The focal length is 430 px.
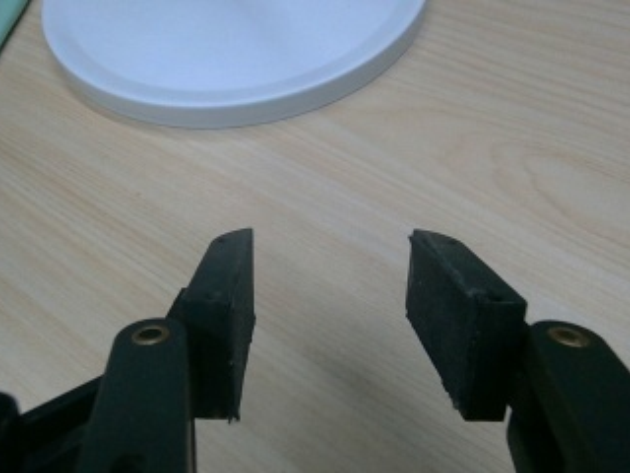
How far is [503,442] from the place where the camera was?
0.127 m

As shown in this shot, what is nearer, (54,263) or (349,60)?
(54,263)

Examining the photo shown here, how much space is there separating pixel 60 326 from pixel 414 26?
20.0 cm

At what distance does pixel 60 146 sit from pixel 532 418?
0.203 meters

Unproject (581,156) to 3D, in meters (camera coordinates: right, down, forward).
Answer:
(0.107, -0.032, 0.176)

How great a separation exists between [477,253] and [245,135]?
0.107 meters

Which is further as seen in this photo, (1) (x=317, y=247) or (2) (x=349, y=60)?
(2) (x=349, y=60)

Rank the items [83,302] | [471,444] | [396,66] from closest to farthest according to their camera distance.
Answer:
[471,444] < [83,302] < [396,66]

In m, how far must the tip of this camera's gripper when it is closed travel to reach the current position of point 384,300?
0.044

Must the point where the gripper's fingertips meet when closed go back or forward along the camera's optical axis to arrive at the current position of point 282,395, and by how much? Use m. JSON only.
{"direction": "forward", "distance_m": 0.022}

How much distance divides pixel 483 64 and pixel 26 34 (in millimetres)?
243

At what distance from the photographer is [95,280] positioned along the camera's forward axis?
0.507 feet

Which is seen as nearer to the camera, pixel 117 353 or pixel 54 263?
pixel 117 353

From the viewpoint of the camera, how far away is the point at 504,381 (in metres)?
0.074

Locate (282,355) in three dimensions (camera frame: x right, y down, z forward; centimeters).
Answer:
(-1.1, 3.9, 14.0)

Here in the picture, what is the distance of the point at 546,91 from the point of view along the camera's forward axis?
0.194m

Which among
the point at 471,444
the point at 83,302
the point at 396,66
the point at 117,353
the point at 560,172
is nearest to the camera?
the point at 117,353

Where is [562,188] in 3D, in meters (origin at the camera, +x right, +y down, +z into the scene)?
(0.095, -0.019, 0.169)

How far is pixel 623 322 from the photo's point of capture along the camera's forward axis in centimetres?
14.3

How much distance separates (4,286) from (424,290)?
0.153 metres

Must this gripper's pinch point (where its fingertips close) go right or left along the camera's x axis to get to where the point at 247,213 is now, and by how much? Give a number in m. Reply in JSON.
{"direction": "left", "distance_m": 0.030}

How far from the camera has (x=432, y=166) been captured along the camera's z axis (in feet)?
0.577

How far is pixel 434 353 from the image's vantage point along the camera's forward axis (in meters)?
0.088

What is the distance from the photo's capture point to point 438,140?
0.598 feet

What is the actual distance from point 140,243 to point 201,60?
0.306 ft

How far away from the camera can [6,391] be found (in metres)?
0.136

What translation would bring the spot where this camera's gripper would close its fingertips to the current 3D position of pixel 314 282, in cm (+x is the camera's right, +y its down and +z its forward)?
(-0.4, 1.0, 4.0)
